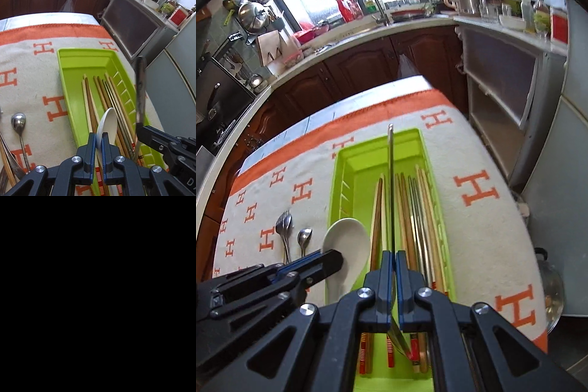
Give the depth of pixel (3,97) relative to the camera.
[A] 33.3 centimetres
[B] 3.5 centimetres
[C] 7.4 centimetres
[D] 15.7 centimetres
D
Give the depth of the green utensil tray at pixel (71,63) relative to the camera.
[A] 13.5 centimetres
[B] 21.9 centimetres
B
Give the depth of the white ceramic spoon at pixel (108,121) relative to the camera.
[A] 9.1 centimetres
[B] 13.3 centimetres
B
